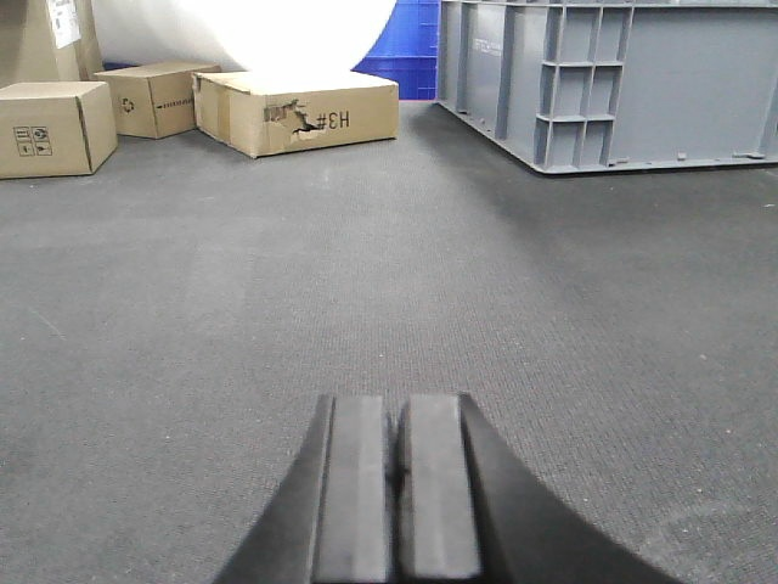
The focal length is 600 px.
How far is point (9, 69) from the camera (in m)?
0.887
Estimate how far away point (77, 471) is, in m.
0.297
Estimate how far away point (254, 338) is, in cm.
40.8
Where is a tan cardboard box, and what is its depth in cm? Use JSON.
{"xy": [263, 116], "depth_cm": 81.6}
